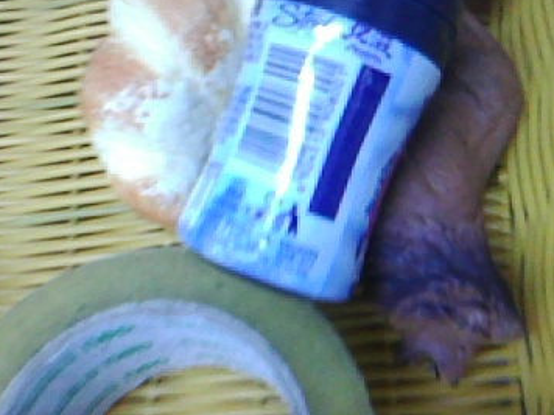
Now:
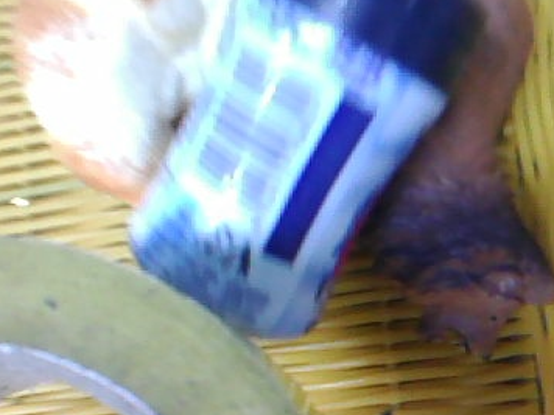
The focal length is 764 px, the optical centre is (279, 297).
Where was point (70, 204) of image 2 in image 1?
[111, 226]
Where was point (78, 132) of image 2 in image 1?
[127, 163]
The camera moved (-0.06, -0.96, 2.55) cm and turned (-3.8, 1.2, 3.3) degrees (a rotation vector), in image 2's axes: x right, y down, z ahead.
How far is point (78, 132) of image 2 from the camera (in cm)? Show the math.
Same point in image 1: (127, 163)
Lens distortion: small
Corrected for the turn = (127, 163) rotated by (3.8, -1.2, -3.3) degrees = (99, 119)
Shift in x = 99 - 78 = 21 px
Pixels from centre = 99 - 279 = -180 px
Depth = (focal length * move right - pixels from centre * move ahead) / shift = (764 * (-0.06) - (-180) * 2.55) / 21 = (-45.84 - (-459)) / 21 = 413.16 / 21 = 19.7 cm
